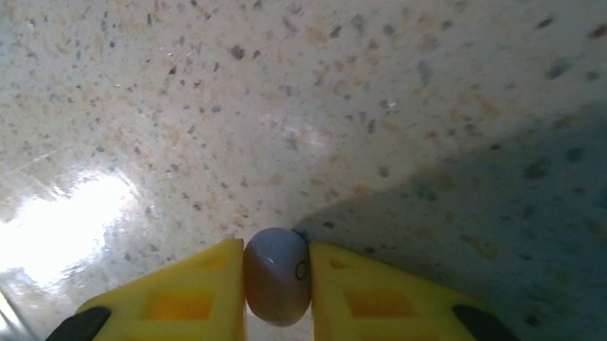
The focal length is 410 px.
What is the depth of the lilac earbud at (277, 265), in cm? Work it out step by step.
Physical span ~ 2.0 cm
Endpoints: (277, 228), (277, 325)
Span in pixels = 325 - 228 = 97 px
Depth = focal length * physical span / span in pixels = 410 * 2.0 / 97 = 8.5 cm
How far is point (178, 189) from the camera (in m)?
0.118
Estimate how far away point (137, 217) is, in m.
0.133
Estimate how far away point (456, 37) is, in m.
0.068
